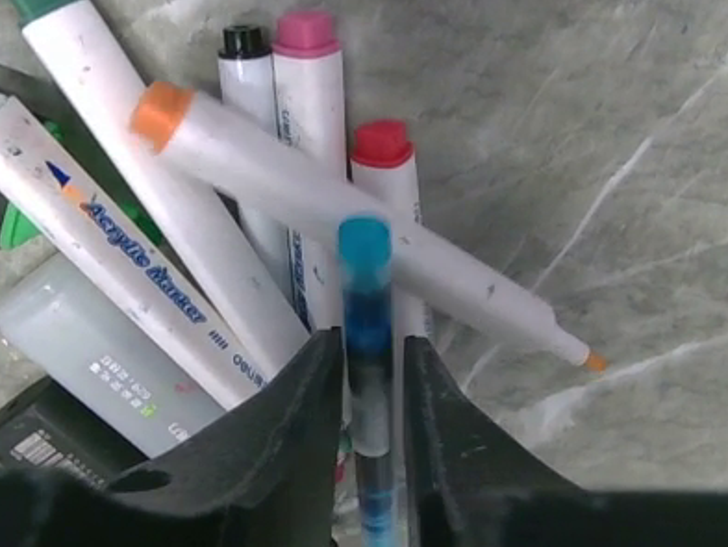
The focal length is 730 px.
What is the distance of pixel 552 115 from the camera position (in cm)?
15.4

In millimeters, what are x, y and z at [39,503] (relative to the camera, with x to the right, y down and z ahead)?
(-15, 11, 35)

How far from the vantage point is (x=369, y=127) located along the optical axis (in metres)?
0.15

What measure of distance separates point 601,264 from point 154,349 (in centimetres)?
10.4

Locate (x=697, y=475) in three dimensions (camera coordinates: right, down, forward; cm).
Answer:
(9.8, 5.9, 20.8)

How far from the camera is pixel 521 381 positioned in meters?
0.18

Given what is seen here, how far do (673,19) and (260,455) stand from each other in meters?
0.12

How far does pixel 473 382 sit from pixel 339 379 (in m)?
0.06

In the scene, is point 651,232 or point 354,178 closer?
point 354,178

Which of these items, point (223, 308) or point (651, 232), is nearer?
point (223, 308)

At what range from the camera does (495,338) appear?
6.64 inches

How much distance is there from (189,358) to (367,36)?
7.3 centimetres

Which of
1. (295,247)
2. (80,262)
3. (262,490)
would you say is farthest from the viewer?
(295,247)

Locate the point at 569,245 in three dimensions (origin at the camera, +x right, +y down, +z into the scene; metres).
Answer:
(0.049, -0.007, 0.169)

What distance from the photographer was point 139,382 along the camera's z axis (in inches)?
6.15

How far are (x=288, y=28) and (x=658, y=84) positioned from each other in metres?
0.08

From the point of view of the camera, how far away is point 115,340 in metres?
0.15

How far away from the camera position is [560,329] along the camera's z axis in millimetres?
170

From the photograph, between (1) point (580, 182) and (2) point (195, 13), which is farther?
(1) point (580, 182)

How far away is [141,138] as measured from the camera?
0.13 m

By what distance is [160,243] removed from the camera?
0.472 ft

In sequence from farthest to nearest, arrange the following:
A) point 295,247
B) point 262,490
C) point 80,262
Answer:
1. point 295,247
2. point 80,262
3. point 262,490

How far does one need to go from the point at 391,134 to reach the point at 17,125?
0.07 m
